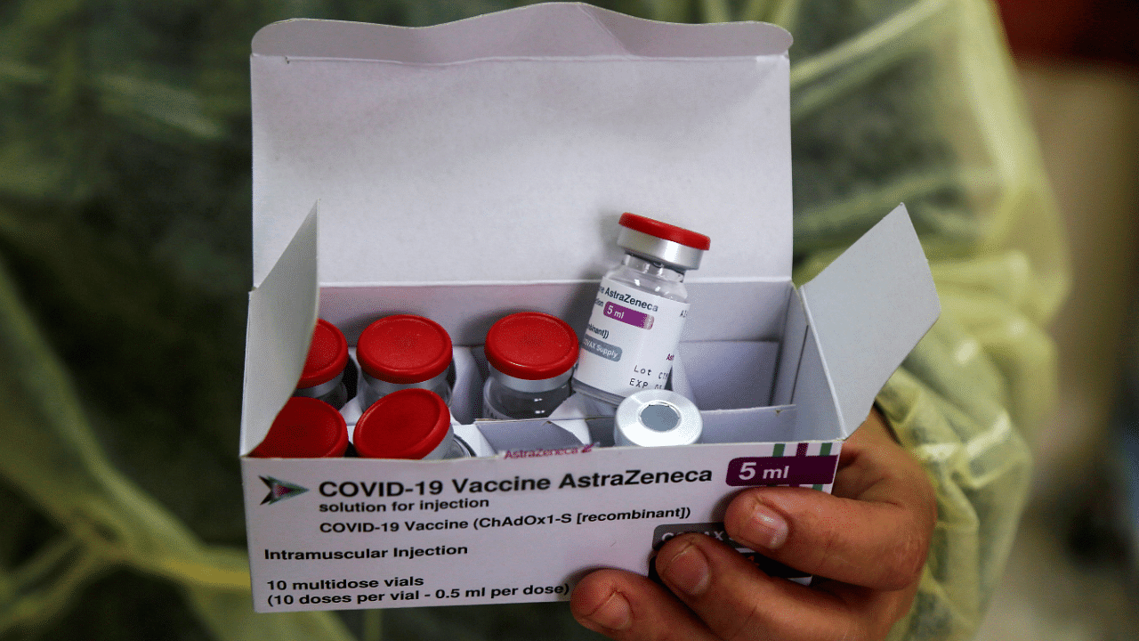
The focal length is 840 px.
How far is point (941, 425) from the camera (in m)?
0.232
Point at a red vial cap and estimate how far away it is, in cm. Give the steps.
Location: (305, 431)
Edge pixels: (249, 453), (346, 423)
Size in the image = sqrt((346 - 249)^2 + (453 - 423)^2) = 102 px
True size: about 2.0 cm
Distance from the camera = focal length * true size / size in the image = 840 * 2.0 / 102 = 16.5 cm
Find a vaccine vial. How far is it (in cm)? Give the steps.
Location: (639, 312)
Edge pixels: (605, 401), (671, 225)
Size in the image = sqrt((671 - 605)^2 + (401 - 225)^2) = 188 px
True size: about 4.3 cm
Distance from the camera = focal length * true size / size in the image = 840 * 4.3 / 188 = 19.2 cm
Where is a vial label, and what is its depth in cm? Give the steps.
Location: (630, 340)
Edge pixels: (601, 389), (656, 296)
Size in the image = sqrt((656 - 601)^2 + (389 - 296)^2) = 108 px
True size: about 2.5 cm
Distance from the camera = focal length * true size / size in the image = 840 * 2.5 / 108 = 19.4 cm
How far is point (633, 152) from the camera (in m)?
0.207
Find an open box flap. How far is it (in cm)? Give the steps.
Location: (278, 335)
Edge pixels: (246, 453), (314, 206)
Size in the image = sqrt((314 - 246)^2 + (453 - 206)^2) = 256 px
True size: about 4.8 cm
Distance from the camera = focal length * true size / size in the image = 840 * 4.8 / 256 = 15.8 cm
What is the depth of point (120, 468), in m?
0.258
